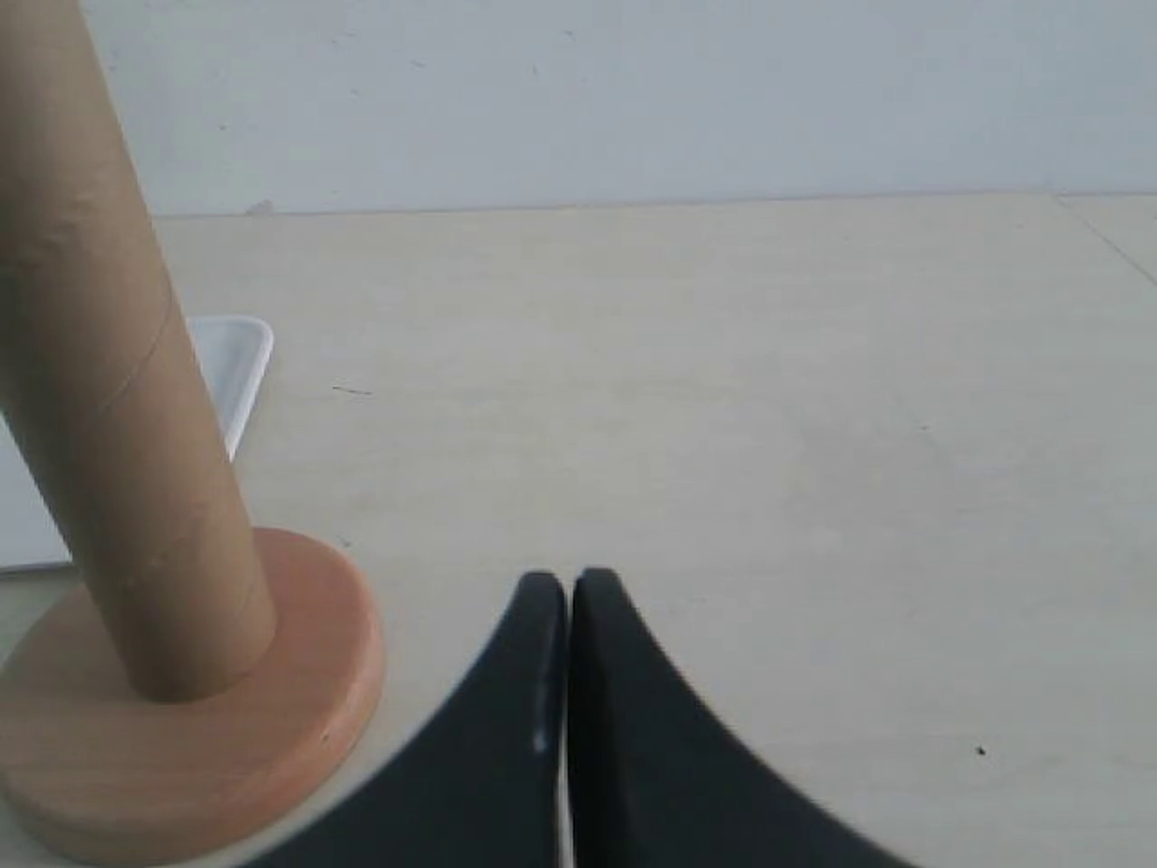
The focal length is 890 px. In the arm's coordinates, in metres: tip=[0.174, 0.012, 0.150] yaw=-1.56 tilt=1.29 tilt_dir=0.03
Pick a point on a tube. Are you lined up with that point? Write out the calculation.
Tube: pixel (118, 362)
Where the gripper would land if lowered vertically: below the picture
Gap right in the picture ≈ -0.117 m
Gap up in the picture ≈ 0.111 m
Picture right, in the arm's axes = (cos(yaw), sin(yaw)) = (cos(-1.56), sin(-1.56)) = (0.011, -1.000)
Picture up, in the arm's axes = (-sin(yaw), cos(yaw)) = (1.000, 0.011)
Move = gap right × picture right + gap up × picture up = -0.117 × (0.011, -1.000) + 0.111 × (1.000, 0.011) = (0.110, 0.118) m
Target = tip + move = (0.174, 0.012) + (0.110, 0.118) = (0.284, 0.130) m
Distance to move = √(0.110² + 0.118²) = 0.161 m
Lined up (within 0.02 m)? 0.161 ≥ 0.02, so no
